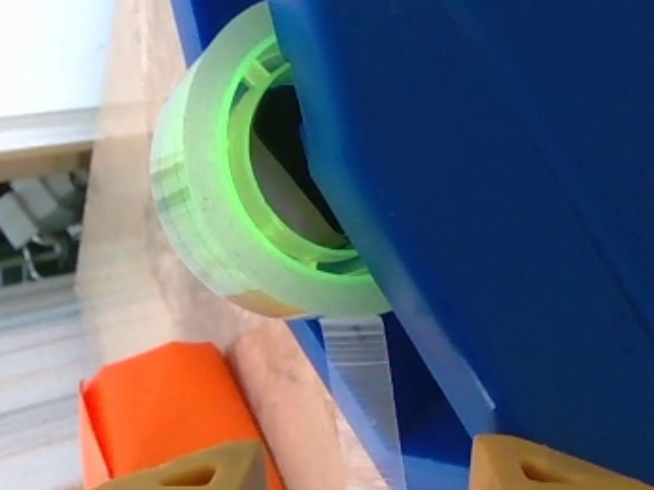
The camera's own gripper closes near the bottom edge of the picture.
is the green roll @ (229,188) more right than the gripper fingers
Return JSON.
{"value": false}

